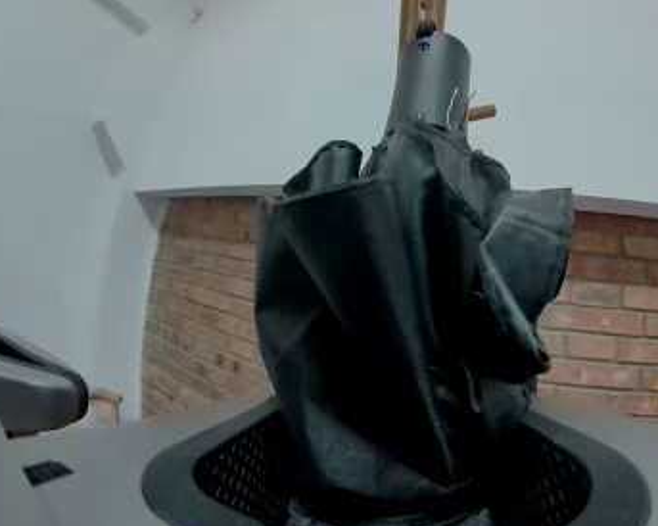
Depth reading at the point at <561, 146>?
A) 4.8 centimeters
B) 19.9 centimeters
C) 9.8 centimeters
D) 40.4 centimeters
D
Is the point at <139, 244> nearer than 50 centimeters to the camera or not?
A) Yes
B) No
B
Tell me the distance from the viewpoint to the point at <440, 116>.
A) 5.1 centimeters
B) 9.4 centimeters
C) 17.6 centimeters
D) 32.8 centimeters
B
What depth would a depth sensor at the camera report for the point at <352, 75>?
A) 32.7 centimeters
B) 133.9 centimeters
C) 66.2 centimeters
C
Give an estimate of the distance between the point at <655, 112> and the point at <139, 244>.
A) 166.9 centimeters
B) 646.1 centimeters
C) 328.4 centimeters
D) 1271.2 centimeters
A
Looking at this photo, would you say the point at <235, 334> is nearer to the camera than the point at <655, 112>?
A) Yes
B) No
B
